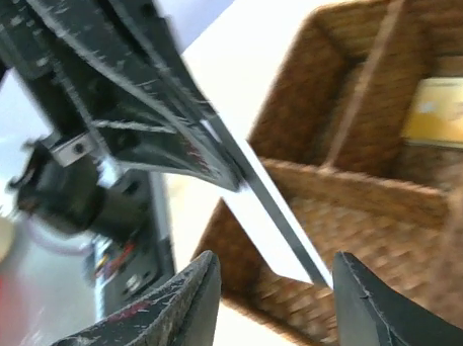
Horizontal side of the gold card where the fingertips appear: left
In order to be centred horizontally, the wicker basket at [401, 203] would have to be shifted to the left.
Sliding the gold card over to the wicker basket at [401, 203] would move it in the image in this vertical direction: down.
